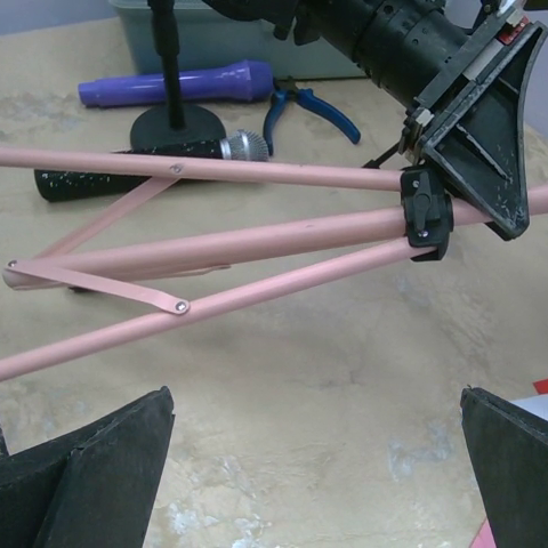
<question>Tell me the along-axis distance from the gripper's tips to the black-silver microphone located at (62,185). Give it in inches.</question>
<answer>around 13.6 inches</answer>
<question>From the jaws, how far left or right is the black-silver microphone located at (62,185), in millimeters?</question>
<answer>254 millimeters left</answer>
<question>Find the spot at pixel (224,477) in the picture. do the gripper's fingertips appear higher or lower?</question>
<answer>higher</answer>
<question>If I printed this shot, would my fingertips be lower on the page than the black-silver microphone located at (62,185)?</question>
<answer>yes</answer>
